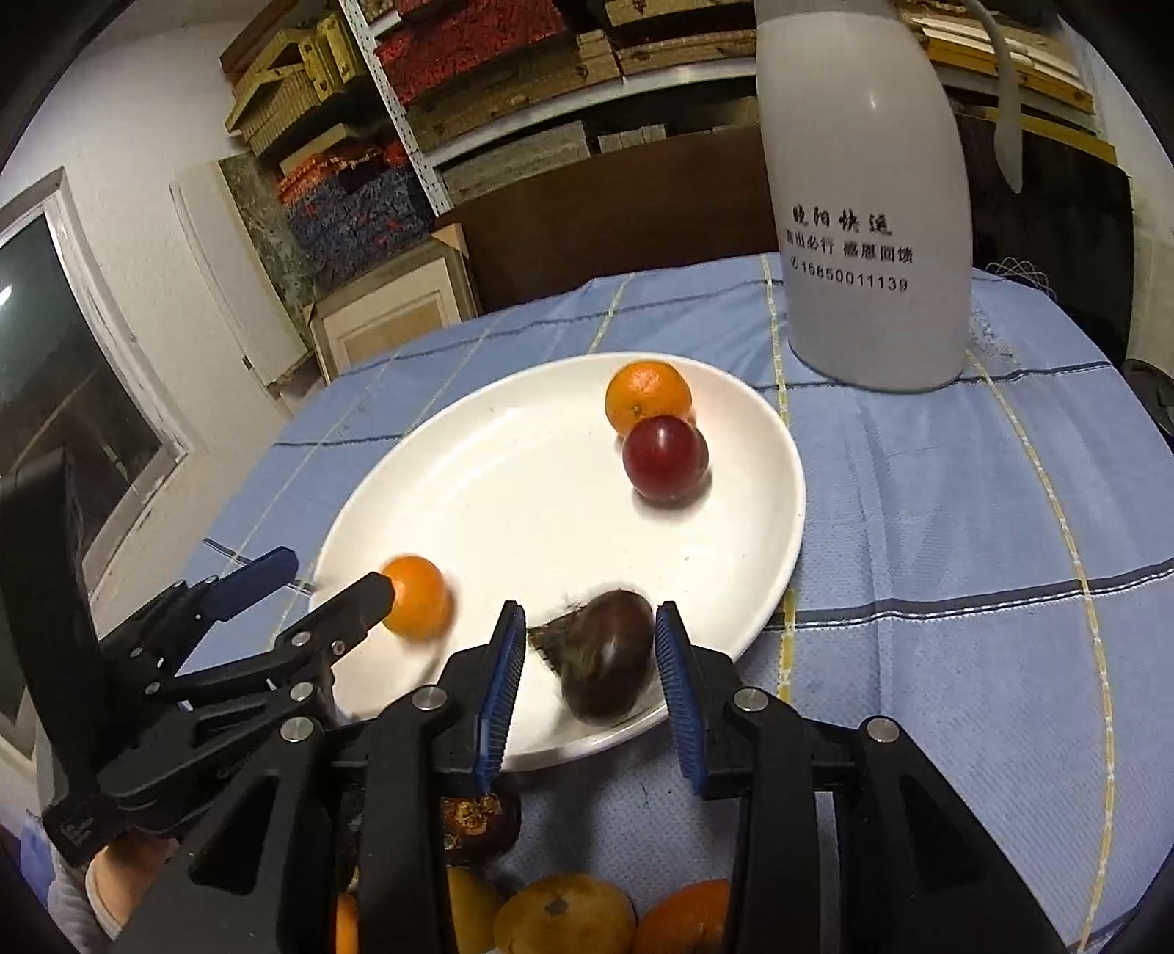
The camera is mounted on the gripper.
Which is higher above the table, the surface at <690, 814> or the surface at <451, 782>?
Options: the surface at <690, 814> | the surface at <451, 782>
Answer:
the surface at <451, 782>
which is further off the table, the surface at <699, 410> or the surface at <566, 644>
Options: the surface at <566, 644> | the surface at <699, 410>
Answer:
the surface at <566, 644>
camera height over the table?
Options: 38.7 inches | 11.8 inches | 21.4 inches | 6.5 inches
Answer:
6.5 inches
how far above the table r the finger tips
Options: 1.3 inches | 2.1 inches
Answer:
2.1 inches
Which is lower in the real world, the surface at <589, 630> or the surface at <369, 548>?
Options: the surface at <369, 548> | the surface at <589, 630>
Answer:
the surface at <369, 548>
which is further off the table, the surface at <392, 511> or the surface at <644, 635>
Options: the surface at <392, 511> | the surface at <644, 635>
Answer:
the surface at <644, 635>
